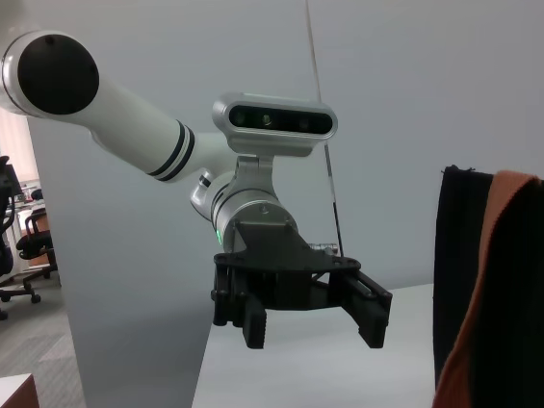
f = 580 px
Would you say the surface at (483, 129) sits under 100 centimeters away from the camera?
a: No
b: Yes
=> b
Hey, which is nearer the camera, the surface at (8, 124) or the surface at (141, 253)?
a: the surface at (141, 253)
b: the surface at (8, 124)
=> a
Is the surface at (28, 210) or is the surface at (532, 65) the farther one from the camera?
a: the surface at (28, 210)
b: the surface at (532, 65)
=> a
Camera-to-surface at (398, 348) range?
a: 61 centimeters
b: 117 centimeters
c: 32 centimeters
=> a
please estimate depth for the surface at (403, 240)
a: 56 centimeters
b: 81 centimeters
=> b
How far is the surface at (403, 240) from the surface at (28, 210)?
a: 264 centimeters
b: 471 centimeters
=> b
